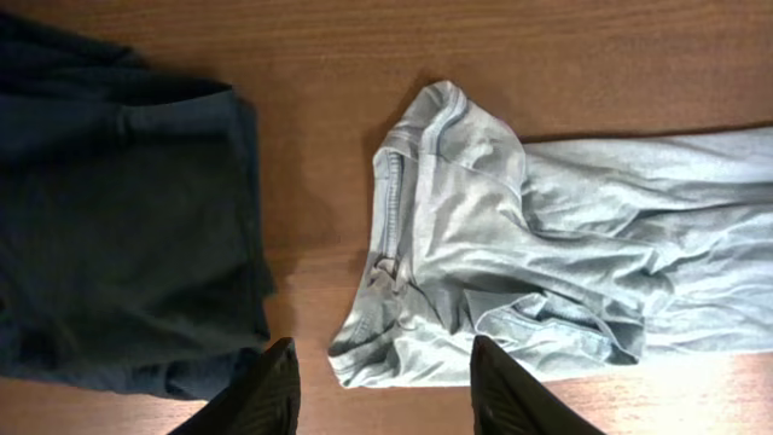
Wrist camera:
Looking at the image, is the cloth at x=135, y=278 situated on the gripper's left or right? Left, as far as I can tell.
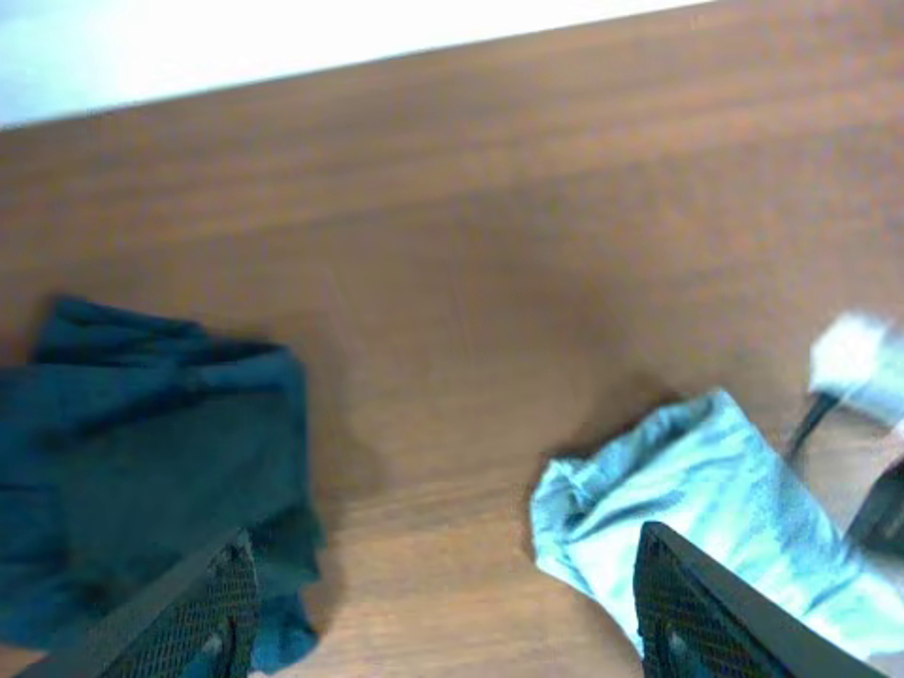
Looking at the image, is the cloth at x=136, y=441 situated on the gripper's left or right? Left, as far as I can tell.
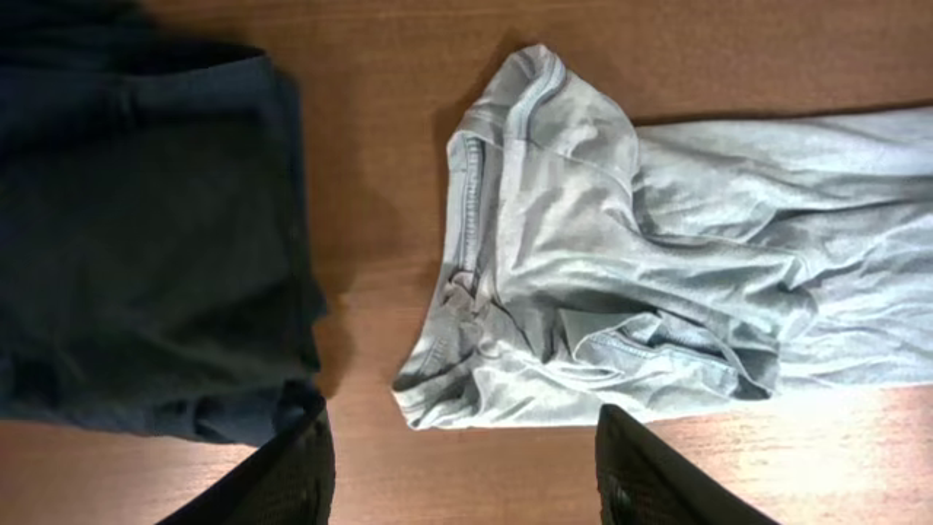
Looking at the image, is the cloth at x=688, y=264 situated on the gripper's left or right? Right, as far as I can tell.
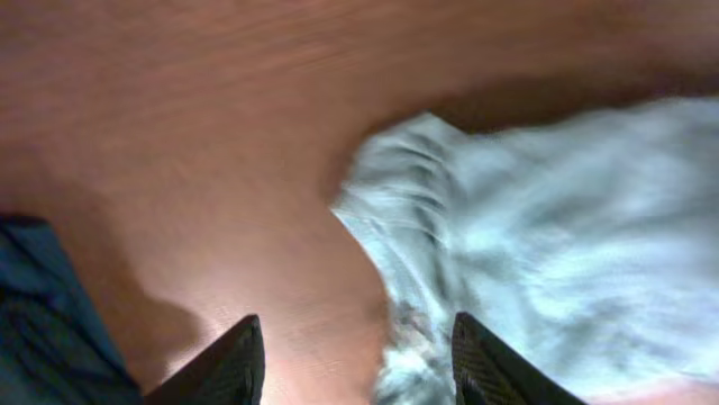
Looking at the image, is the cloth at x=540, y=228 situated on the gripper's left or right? Right, as far as I can tell.
